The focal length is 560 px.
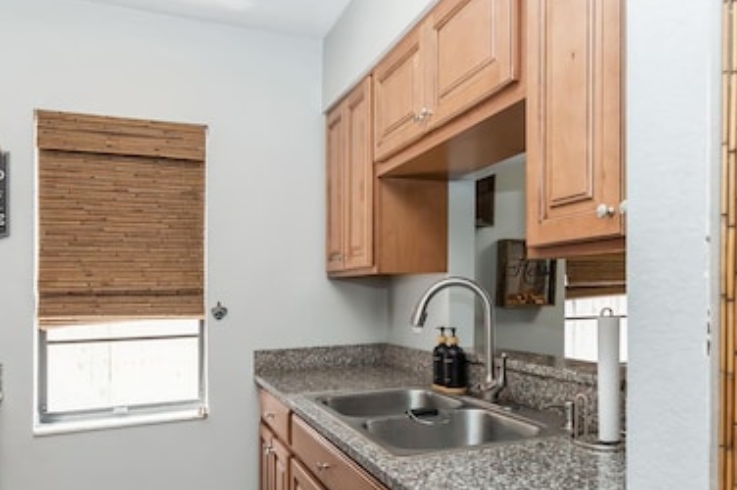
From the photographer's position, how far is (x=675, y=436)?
558 mm

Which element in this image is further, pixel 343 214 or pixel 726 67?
pixel 343 214

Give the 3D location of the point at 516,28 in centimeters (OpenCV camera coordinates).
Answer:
(38, -55, 145)

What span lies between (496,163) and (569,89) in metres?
0.96

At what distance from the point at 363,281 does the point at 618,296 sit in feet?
5.18

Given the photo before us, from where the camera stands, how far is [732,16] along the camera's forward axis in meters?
0.53

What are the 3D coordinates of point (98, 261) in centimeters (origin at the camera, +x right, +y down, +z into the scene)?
(-122, 8, 259)

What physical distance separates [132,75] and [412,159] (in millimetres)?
1489

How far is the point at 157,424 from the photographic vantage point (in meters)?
2.65

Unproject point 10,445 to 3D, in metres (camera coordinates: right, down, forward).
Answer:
(-1.54, 0.88, 2.43)

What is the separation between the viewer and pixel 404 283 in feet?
9.44

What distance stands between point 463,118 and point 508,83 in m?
0.26

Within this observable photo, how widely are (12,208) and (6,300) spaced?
0.40 meters

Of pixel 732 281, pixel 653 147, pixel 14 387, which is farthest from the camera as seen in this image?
pixel 14 387

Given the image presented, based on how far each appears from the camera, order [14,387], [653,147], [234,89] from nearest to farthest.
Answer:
[653,147] < [14,387] < [234,89]

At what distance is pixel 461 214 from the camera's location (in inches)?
99.9

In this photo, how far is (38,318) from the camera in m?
2.52

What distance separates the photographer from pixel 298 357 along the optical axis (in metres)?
2.89

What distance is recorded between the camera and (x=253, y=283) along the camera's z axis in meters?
2.86

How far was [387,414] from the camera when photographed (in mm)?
2280

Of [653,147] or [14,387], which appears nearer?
[653,147]

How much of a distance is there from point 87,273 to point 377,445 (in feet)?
5.74
